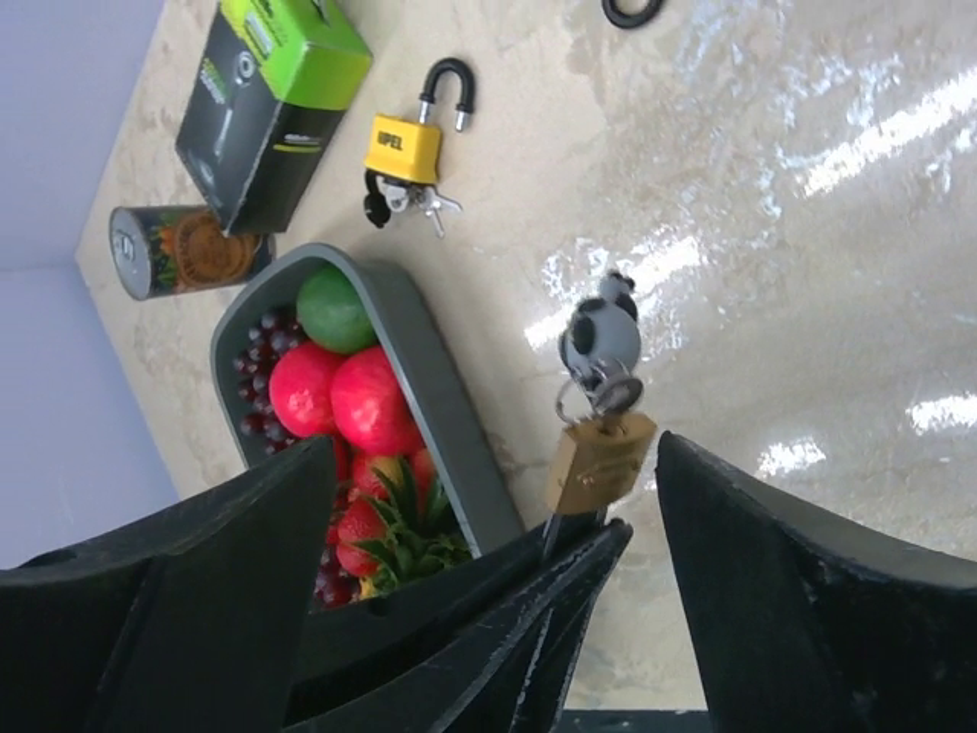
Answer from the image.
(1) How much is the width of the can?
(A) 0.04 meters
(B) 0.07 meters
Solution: (B) 0.07 meters
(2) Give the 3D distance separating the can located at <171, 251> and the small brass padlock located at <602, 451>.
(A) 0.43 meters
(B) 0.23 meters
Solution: (A) 0.43 meters
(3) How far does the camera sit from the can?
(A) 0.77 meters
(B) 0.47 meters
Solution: (B) 0.47 meters
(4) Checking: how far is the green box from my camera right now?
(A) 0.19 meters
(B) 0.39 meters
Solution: (B) 0.39 meters
